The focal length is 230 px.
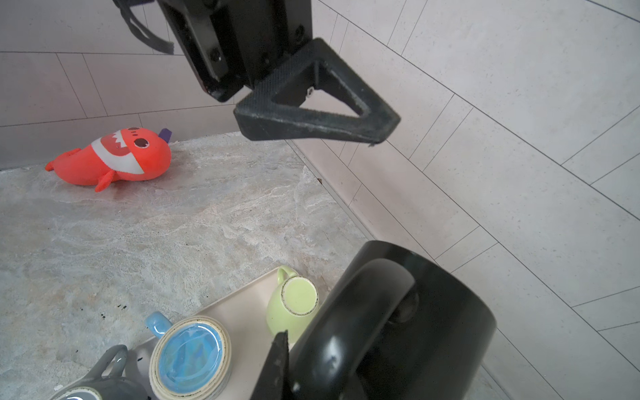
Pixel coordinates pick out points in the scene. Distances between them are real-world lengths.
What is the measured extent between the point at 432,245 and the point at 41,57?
836 mm

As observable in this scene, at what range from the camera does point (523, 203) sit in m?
0.365

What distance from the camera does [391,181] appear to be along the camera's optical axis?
1.734 feet

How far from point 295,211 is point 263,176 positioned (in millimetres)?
136

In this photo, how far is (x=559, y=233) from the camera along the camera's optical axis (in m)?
0.345

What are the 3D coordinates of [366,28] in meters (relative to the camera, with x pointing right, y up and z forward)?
(0.090, 0.319, 0.478)

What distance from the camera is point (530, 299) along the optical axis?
0.393 meters

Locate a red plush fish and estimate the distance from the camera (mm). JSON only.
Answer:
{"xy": [115, 159], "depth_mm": 425}

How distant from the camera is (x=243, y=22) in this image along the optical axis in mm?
110

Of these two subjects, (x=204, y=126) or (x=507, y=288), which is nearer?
(x=507, y=288)

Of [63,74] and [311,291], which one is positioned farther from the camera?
[63,74]

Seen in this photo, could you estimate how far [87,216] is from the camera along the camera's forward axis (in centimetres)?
41.4

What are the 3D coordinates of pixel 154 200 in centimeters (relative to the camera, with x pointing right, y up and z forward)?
(-36.2, -0.1, 47.8)

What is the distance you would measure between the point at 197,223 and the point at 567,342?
2.270ft

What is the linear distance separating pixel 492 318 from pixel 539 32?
37.2 cm

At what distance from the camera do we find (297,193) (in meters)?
0.619

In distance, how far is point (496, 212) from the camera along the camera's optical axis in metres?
0.394

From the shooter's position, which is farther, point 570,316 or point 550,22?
point 570,316
